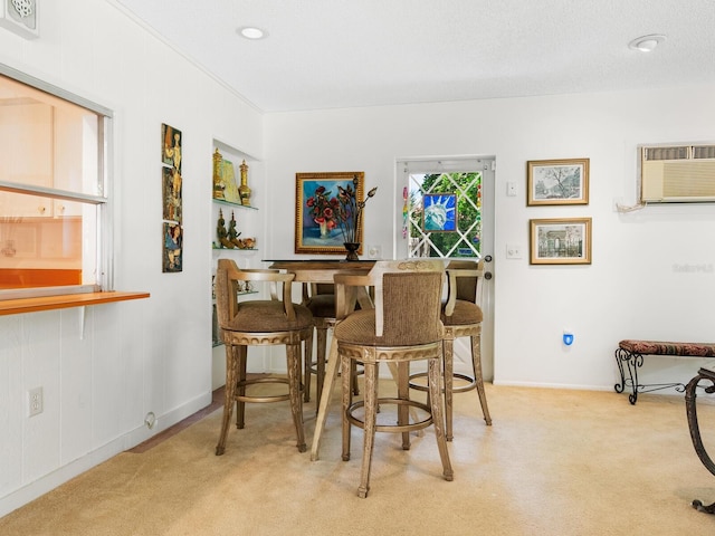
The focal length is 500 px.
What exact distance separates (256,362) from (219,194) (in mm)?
1629

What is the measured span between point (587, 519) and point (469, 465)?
2.05ft

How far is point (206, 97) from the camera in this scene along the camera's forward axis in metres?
3.58

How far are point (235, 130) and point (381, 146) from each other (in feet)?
4.18

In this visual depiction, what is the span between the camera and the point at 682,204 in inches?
154

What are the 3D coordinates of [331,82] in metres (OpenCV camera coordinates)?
(-0.20, -1.44, 3.84)

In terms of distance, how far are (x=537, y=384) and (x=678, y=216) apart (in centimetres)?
174

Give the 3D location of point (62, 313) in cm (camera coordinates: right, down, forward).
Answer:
(-136, 21, 227)

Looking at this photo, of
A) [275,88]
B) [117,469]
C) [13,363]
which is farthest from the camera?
[275,88]

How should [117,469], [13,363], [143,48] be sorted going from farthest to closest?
[143,48]
[117,469]
[13,363]

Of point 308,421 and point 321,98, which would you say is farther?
point 321,98

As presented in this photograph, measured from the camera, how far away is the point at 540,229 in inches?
163

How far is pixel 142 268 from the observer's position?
2.85 metres

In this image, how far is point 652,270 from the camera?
3967mm

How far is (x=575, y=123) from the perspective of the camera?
408cm

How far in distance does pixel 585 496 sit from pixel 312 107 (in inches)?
144

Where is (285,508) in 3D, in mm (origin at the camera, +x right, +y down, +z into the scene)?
(-296, 988, 2033)

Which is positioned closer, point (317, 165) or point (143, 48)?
point (143, 48)

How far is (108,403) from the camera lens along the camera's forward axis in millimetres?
2576

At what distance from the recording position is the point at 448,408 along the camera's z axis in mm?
2756

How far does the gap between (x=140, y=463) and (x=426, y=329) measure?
159 cm

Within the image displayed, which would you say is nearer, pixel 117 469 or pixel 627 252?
pixel 117 469

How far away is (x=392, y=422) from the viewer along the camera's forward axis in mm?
3109
